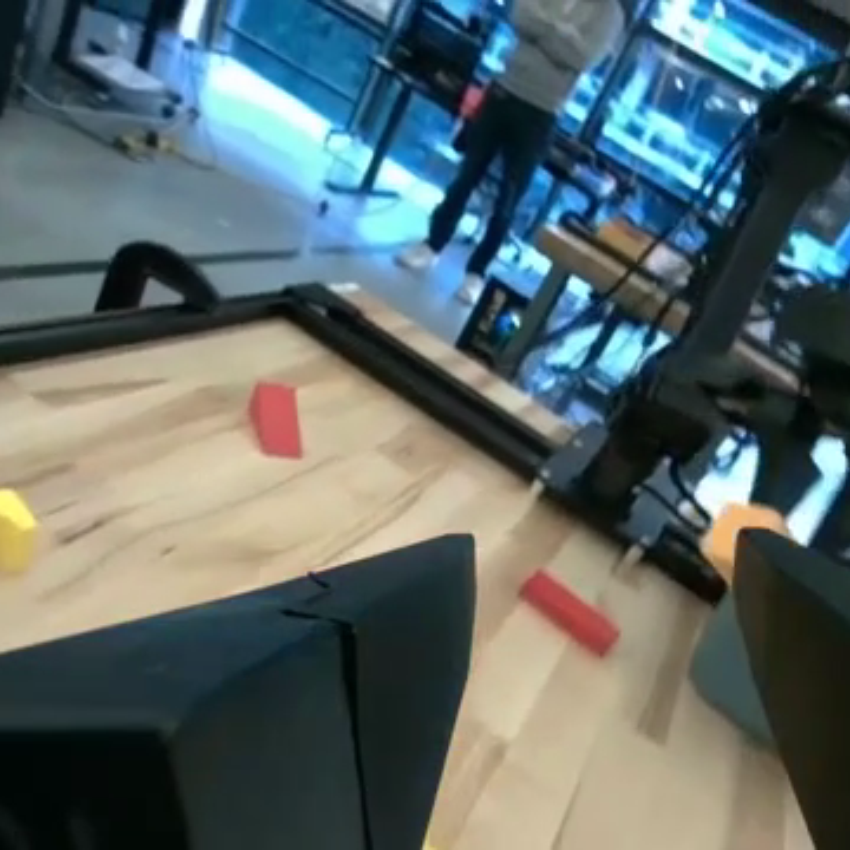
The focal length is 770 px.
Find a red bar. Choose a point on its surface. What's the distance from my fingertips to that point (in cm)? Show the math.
Where the fingertips would meet: pixel (602, 566), depth ≈ 11.0 cm
Red bar: pixel (572, 612), depth ≈ 56.4 cm
Ahead = object depth - fingertip depth = 56.4 - 11.0 = 45.4 cm
Right of the fingertips ≈ 2.0 cm
Down from the fingertips ≈ 11.4 cm
Distance = √(ahead² + right² + down²) = √(45.4² + 2.0² + 11.4²) = 46.9 cm
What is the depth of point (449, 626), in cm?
9.0
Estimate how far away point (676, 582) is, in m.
0.710
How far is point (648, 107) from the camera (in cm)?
444.1
